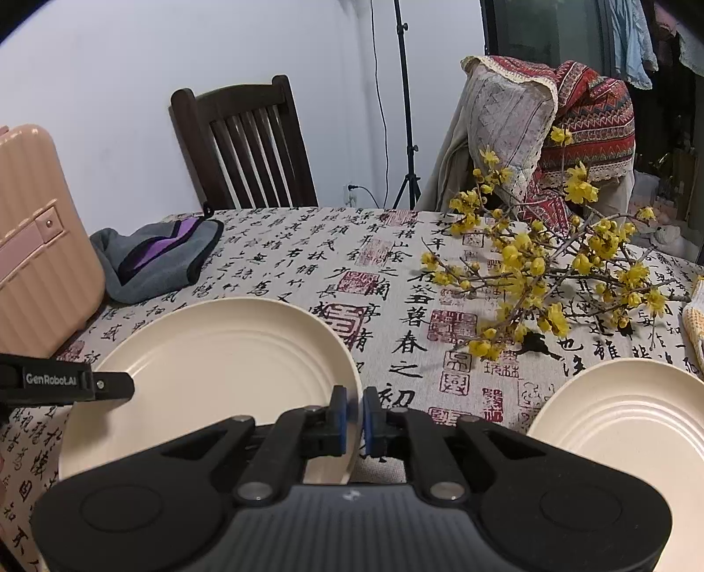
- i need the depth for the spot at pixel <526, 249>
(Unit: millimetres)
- It's 179 millimetres away.
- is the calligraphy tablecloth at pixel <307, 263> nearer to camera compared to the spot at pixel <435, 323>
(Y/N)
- N.
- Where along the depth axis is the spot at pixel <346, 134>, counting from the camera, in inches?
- That's 50.1 inches.
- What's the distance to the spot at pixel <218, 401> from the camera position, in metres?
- The camera is 0.180 metres from the spot at pixel <218, 401>.
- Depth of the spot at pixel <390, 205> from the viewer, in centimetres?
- 160.4 centimetres, roughly.
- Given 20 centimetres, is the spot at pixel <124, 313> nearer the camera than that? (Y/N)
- N.
